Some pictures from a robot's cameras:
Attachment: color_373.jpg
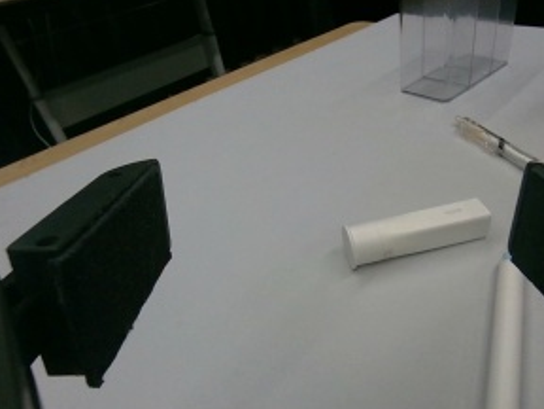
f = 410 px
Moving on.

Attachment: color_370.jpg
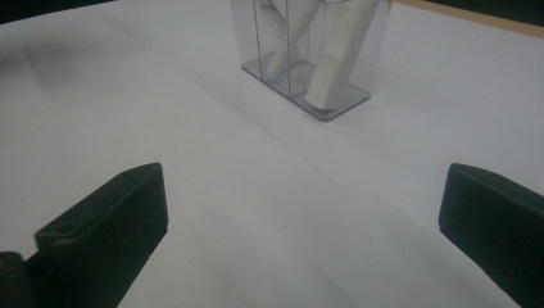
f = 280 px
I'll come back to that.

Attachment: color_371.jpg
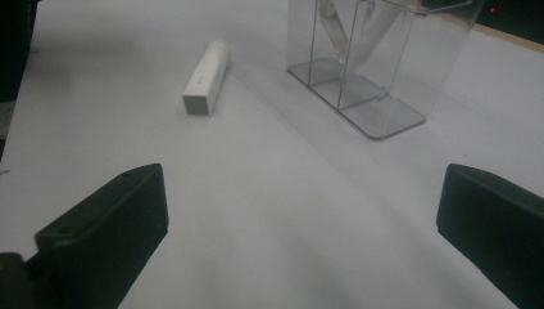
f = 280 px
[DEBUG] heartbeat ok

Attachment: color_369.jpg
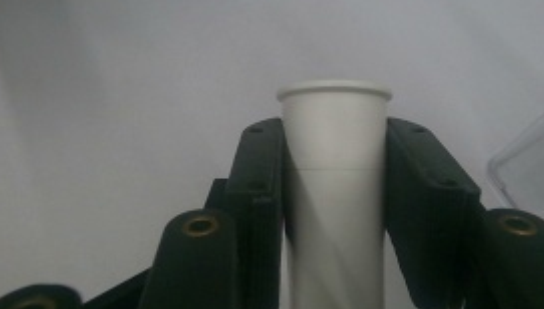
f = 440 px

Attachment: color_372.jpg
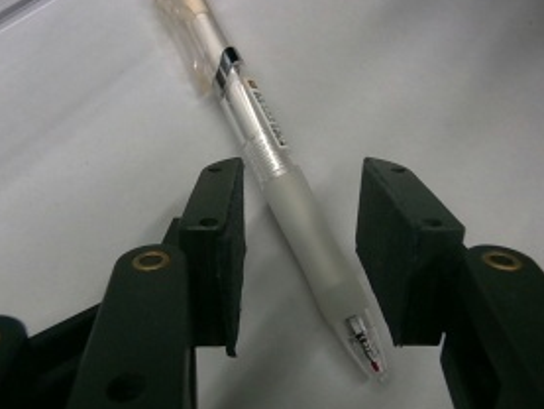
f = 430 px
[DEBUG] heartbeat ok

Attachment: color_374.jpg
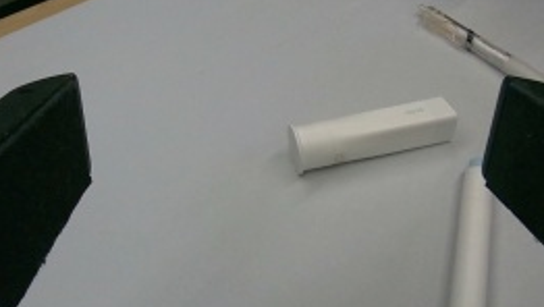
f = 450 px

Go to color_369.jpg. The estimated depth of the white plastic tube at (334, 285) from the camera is 8 cm.
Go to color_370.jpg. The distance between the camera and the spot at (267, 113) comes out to 23 cm.
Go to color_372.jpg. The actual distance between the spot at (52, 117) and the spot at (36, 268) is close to 4 cm.
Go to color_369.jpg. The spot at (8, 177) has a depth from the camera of 18 cm.
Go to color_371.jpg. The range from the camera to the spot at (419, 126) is 21 cm.
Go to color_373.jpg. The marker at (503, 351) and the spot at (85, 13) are 185 cm apart.
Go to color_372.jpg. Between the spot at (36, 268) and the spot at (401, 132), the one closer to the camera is the spot at (36, 268).
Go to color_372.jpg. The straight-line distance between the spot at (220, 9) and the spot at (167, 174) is 6 cm.
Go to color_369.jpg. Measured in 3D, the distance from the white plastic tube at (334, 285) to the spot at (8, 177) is 15 cm.
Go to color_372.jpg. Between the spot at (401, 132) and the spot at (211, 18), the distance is 7 cm.
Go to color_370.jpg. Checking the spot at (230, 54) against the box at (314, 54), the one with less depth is the box at (314, 54).
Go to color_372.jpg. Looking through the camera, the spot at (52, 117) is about 12 cm away.
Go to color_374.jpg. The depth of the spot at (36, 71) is 36 cm.
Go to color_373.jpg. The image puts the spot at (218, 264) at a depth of 28 cm.
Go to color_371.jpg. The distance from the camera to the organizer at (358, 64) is 18 cm.
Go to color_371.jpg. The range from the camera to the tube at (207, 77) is 22 cm.
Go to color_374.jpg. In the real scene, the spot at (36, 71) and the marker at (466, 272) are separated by 35 cm, point to point.
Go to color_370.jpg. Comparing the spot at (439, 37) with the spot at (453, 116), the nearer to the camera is the spot at (453, 116).
